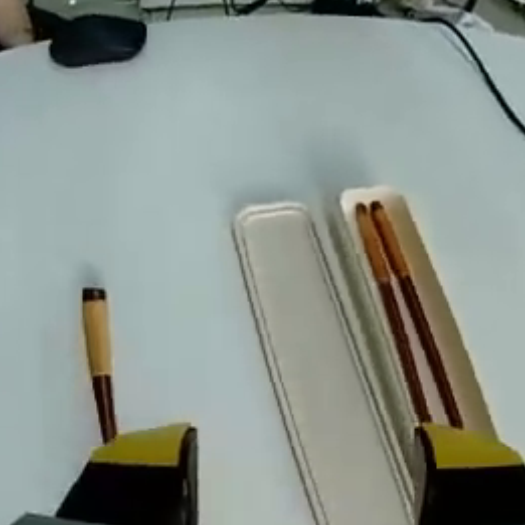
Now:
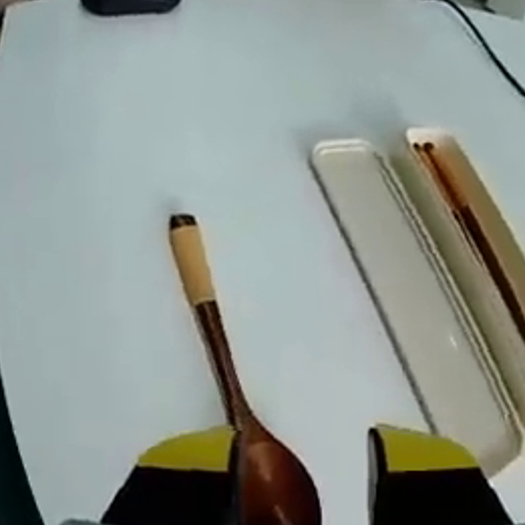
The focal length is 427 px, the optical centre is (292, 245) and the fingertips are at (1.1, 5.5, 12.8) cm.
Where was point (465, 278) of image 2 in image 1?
[381, 355]
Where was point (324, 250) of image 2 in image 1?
[232, 323]
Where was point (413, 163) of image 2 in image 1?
[343, 230]
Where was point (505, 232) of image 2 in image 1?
[442, 303]
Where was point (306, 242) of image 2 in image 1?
[216, 314]
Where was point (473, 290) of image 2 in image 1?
[386, 369]
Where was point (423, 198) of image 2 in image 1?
[350, 266]
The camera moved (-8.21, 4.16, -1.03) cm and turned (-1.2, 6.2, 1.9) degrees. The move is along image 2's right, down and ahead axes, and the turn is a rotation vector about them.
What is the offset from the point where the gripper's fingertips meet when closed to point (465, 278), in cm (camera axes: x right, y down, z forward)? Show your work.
In image 1: (381, 355)
Lens distortion: significant, but it mostly cancels in the depth
With the camera's turn undone = (381, 355) rotated by (1.2, -6.2, -1.9) degrees = (337, 342)
Shift in x = 337 − 465 = -128 px
Pixels from centre = 337 − 292 = 45 px
Depth = (focal length × move right − pixels from centre × move ahead) ÷ shift = (427 × (-8.21) − 45 × (-1.03)) ÷ (-128) = (-3505.67 − (-46.35)) ÷ (-128) = -3459.32 ÷ (-128) = 27.0 cm
Right of the camera ≈ 11.7 cm
Down from the camera ≈ 2.2 cm
Offset = (right, down, depth) − fingertips = (11.7, 2.2, 27.0) − (1.1, 5.5, 12.8) = (10.6, -3.3, 14.2) cm
Between the fingers? no
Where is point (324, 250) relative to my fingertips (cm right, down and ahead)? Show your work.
In image 1: (232, 323)
Lens distortion: small
With the camera's turn undone = (232, 323) rotated by (1.2, -6.2, -1.9) degrees = (187, 318)
Shift in x = 187 − 324 = -137 px
Pixels from centre = 187 − 292 = -105 px
Depth = (focal length × move right − pixels from centre × move ahead) ÷ shift = (427 × (-8.21) − (-105) × (-1.03)) ÷ (-137) = (-3505.67 − 108.15) ÷ (-137) = -3613.82 ÷ (-137) = 26.4 cm
Right of the camera = (x − centre x) × depth ÷ focal length = (324 − 292) × 26.4 ÷ 427 = 2.0 cm
Down from the camera = (y − centre y) × depth ÷ focal length = (250 − 245) × 26.4 ÷ 427 = 0.3 cm
Offset = (right, down, depth) − fingertips = (2.0, 0.3, 26.4) − (1.1, 5.5, 12.8) = (0.9, -5.2, 13.6) cm
Between the fingers? no
